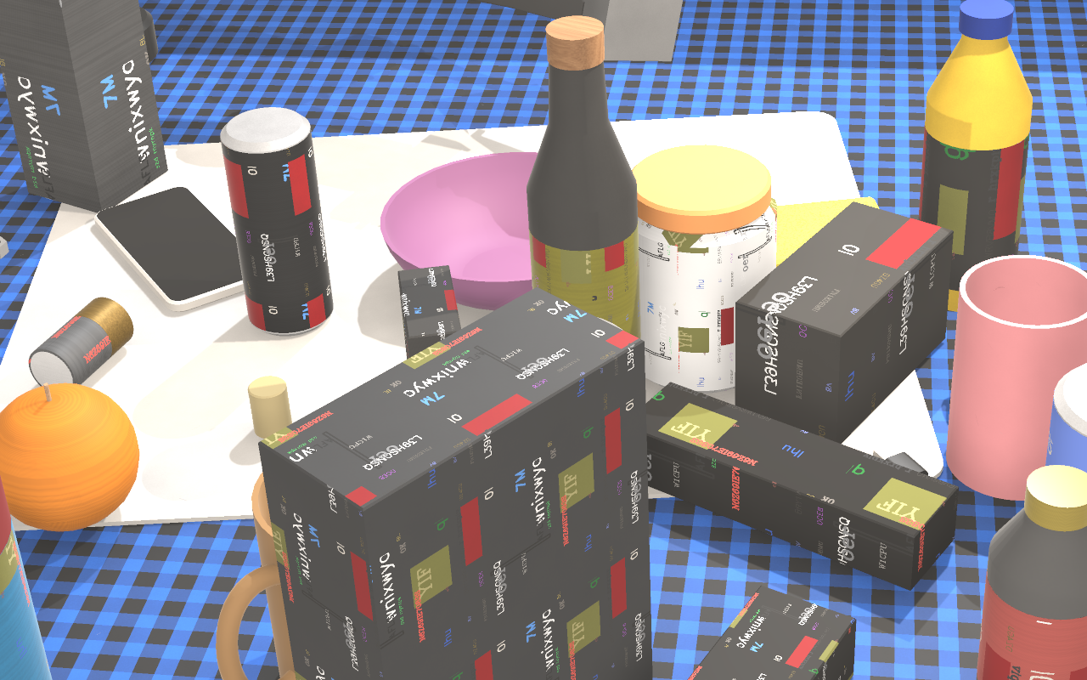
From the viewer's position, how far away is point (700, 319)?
109.9cm

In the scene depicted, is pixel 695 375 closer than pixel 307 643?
No

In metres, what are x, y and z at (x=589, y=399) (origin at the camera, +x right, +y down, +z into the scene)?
(0.019, 0.025, 0.807)

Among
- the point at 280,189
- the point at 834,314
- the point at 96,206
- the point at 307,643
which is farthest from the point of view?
the point at 96,206

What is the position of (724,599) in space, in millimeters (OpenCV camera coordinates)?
(91, 131, 988)

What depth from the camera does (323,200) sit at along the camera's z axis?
134.8cm

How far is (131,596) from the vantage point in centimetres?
101.3

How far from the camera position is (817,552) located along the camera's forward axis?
1009 millimetres

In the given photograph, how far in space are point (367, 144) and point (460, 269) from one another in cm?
19.8

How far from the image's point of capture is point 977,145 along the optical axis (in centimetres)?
113.4

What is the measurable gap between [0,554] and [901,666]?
424 millimetres

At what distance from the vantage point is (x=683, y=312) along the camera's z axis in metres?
1.10

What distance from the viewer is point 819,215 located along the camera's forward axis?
48.25 inches

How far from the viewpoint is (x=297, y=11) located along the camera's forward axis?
1623 millimetres

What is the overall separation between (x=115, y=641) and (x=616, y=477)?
11.81 inches

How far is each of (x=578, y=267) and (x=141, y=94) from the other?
43.5 centimetres

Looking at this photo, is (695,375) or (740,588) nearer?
(740,588)

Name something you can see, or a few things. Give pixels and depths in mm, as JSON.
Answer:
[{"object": "box", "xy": [842, 320], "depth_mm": 1054}, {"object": "bottle", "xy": [583, 186], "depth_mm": 1035}]
